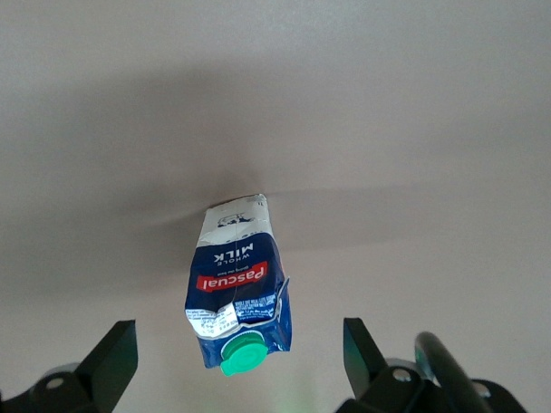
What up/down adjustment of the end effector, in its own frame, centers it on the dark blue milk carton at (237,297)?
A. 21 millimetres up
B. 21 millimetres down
B

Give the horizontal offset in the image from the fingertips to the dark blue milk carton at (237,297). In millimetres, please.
6 millimetres to the left

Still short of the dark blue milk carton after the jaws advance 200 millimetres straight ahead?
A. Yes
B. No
B

